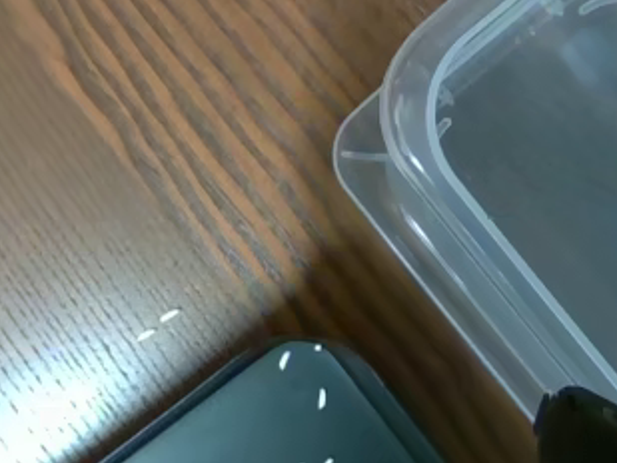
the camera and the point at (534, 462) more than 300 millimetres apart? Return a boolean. False
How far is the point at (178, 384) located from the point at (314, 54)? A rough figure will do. The actual distance between the point at (178, 384) and the point at (314, 54) is close to 124 millimetres.
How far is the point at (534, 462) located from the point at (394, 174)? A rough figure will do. The point at (394, 174) lies at a distance from the point at (534, 462) of about 106 millimetres.
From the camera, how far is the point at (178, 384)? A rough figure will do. The camera sees the point at (178, 384) at a depth of 225 millimetres.
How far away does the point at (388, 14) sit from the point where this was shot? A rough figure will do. The distance between the lens and the point at (388, 14) is 226 millimetres.
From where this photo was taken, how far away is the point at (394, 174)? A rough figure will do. From the viewpoint of this photo, the point at (394, 174) is 225 millimetres away.
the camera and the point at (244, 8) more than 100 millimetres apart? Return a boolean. True
